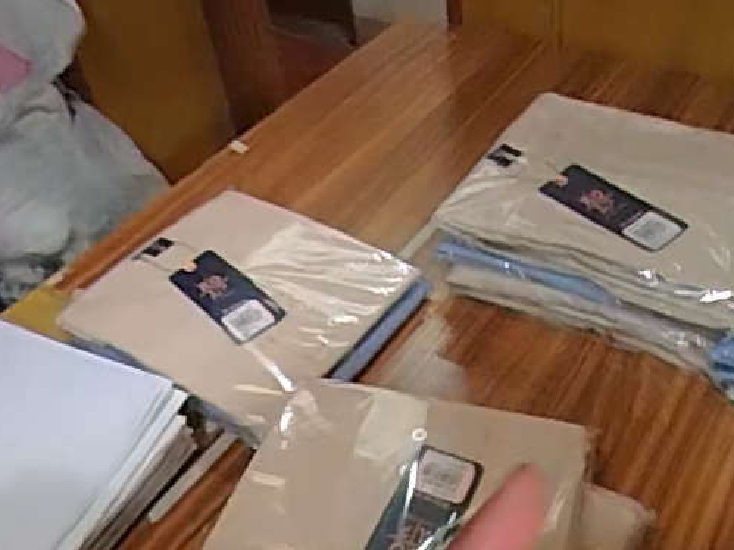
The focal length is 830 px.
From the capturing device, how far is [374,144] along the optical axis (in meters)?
0.895

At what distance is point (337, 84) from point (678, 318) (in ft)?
1.873

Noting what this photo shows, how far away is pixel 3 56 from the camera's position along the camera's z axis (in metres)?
1.355

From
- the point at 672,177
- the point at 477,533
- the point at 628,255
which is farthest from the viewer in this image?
the point at 672,177

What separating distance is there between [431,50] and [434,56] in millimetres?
15

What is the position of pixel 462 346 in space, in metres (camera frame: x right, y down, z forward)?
(0.080, 0.060, 0.692)

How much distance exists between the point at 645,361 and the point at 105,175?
1.056m

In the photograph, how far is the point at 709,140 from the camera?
698 mm

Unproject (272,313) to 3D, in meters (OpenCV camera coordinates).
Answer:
(-0.077, 0.032, 0.690)

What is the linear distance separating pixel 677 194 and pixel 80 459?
1.662 ft

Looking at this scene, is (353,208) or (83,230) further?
(83,230)

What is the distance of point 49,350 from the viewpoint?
675mm

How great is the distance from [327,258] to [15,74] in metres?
0.900

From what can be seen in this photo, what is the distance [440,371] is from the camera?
2.234ft

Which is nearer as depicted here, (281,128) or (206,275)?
(206,275)

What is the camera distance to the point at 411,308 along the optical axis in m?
0.718

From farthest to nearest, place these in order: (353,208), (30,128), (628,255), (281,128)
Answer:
(30,128) → (281,128) → (353,208) → (628,255)

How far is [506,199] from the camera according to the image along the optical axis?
0.668 metres

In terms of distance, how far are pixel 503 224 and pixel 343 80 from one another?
1.412 ft

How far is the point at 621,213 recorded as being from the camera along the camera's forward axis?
0.643 metres

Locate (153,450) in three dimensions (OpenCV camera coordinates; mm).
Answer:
(-154, 127, 611)

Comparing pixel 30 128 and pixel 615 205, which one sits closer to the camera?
pixel 615 205

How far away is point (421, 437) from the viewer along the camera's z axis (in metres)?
0.541
